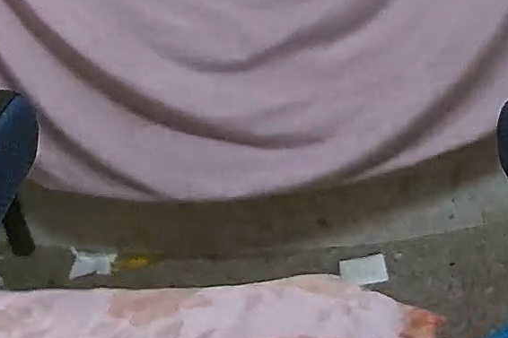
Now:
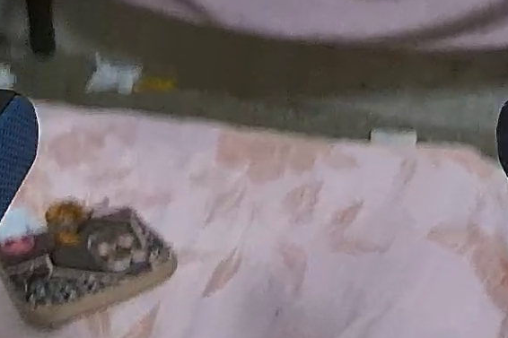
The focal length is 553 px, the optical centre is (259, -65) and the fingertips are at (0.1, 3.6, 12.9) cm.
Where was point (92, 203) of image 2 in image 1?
out of view
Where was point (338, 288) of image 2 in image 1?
out of view
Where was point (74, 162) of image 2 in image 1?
[9, 329]
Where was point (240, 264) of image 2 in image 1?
out of view
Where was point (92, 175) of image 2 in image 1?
[22, 336]
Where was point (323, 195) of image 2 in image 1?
[184, 330]
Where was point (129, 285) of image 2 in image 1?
out of view
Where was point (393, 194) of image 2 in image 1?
[237, 321]
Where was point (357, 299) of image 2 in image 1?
out of view
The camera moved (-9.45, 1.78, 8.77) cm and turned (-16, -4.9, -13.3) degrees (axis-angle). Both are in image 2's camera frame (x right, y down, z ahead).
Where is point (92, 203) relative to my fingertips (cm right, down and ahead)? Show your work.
Same point in image 1: out of view, so can't triangulate
Depth: about 24.0 cm
Right of the camera: about -8.2 cm
Down from the camera: about 13.2 cm
From the fingertips = (right, down, depth) - fingertips = (-8.2, 13.2, 24.0) - (0.1, 3.6, 12.9) = (-8.3, 9.6, 11.1) cm
If I closed now, would that point be between the fingertips? no
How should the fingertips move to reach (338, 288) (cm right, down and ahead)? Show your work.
Same point in image 1: out of view, so can't triangulate
Depth: about 18.9 cm
Right of the camera: about 3.2 cm
Down from the camera: about 14.3 cm
From the fingertips = (right, down, depth) - fingertips = (3.2, 14.3, 18.9) - (0.1, 3.6, 12.9) = (3.1, 10.7, 6.0) cm
If I closed now, would that point be between the fingertips? no
